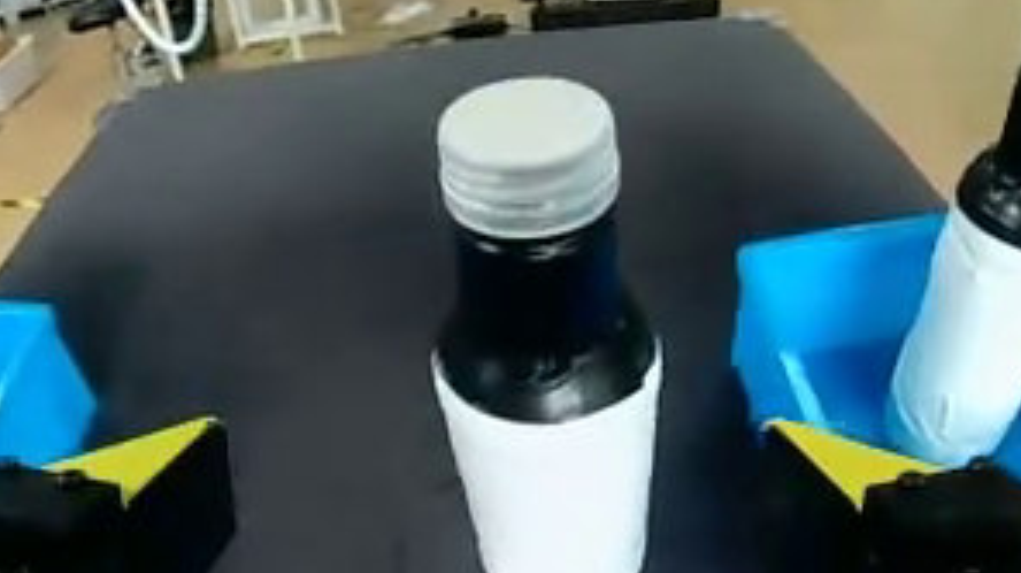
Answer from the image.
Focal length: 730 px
Measured side to side, is the cap at [522, 146] larger than 50 millimetres? (Y/N) Answer: N
